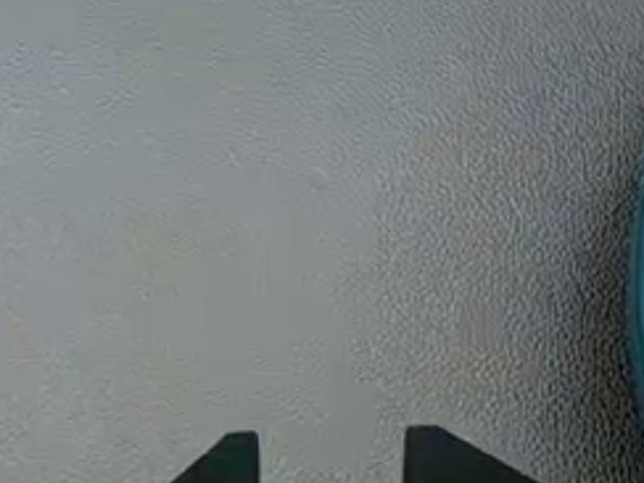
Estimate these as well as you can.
Checking: how far is pixel (122, 460) from my camera right now? Give it in mm. Use a full sentence.
Answer: Pixel (122, 460) is at a depth of 170 mm.
Checking: how far is pixel (48, 399) from my camera right now? Give it in mm. Use a full sentence.
Answer: Pixel (48, 399) is at a depth of 172 mm.
Checking: how far is pixel (347, 159) from my camera right now? Give it in mm. Use a full sentence.
Answer: Pixel (347, 159) is at a depth of 199 mm.
Checking: how far is pixel (51, 273) from my camera right now? Give it in mm. Use a full sentence.
Answer: Pixel (51, 273) is at a depth of 181 mm.
Checking: how far is pixel (83, 447) from my camera right now? Give it in mm. Use a full sentence.
Answer: Pixel (83, 447) is at a depth of 170 mm.
